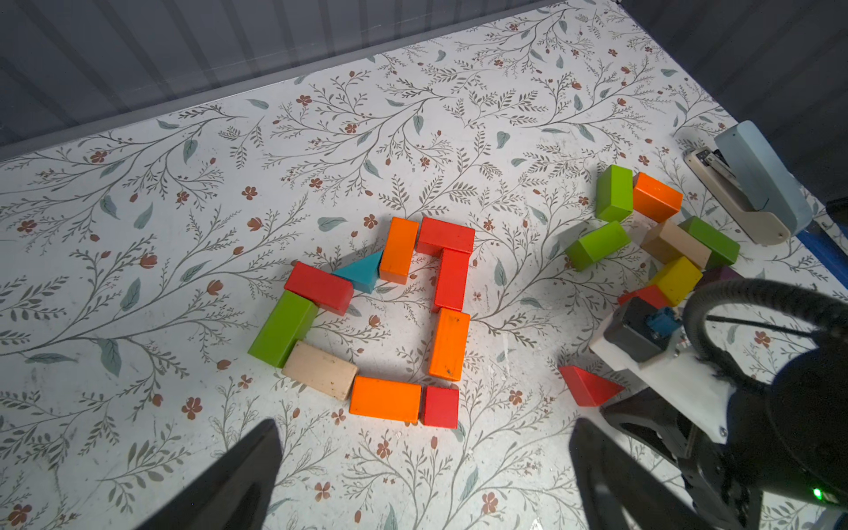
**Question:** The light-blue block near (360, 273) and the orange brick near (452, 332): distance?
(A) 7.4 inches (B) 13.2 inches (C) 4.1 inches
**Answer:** C

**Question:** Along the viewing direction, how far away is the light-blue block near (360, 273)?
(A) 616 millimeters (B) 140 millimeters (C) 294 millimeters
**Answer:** C

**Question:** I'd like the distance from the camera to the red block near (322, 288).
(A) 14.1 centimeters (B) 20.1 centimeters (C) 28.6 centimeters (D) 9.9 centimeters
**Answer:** C

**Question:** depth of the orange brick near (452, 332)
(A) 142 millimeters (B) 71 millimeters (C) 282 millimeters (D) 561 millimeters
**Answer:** C

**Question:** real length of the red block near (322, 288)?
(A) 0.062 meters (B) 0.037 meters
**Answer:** A

